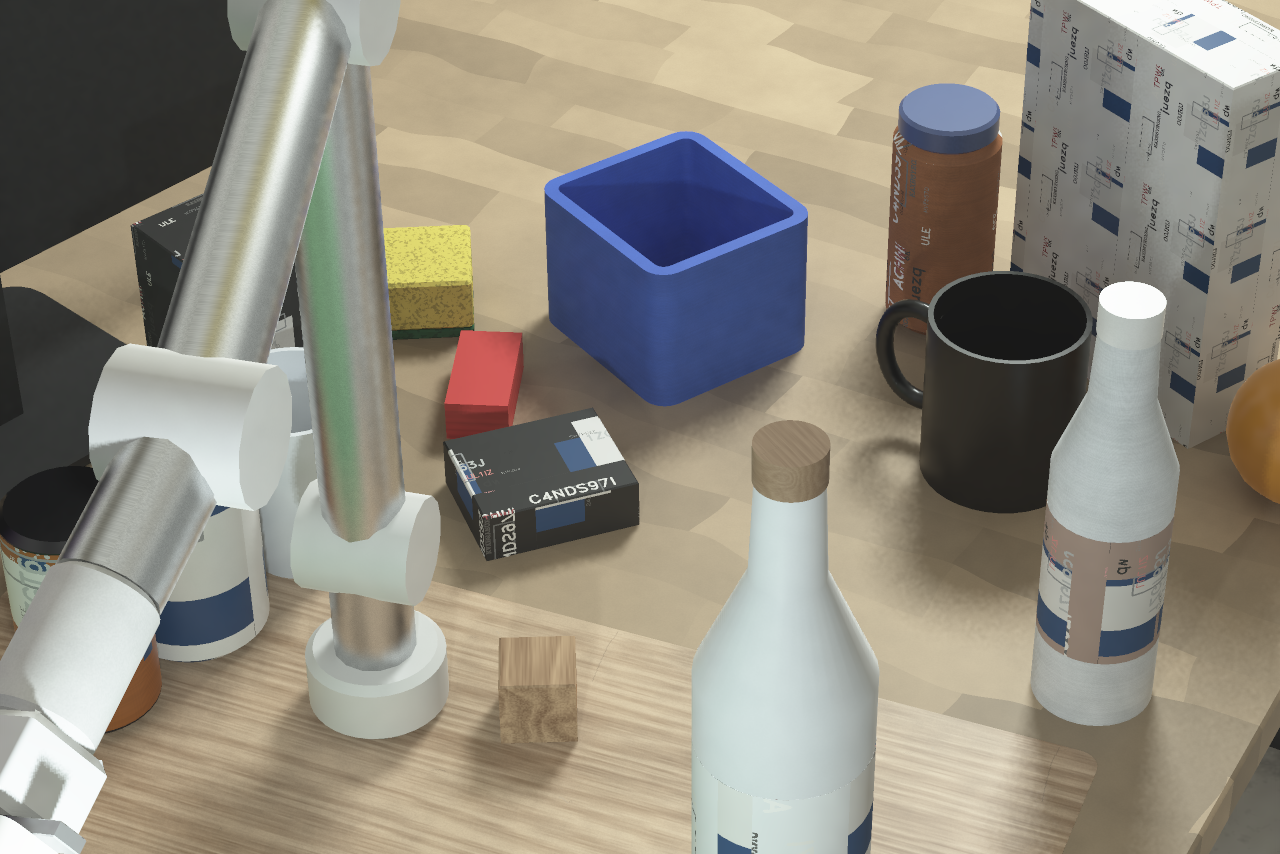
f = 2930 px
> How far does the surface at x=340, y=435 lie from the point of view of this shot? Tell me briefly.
About 4.4 feet from the camera.
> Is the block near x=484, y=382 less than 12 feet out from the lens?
yes
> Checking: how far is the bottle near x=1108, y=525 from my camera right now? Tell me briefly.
Around 4.5 feet.
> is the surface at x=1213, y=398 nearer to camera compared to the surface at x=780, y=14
yes
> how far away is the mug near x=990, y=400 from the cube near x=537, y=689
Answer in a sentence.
The distance is about 1.0 feet.
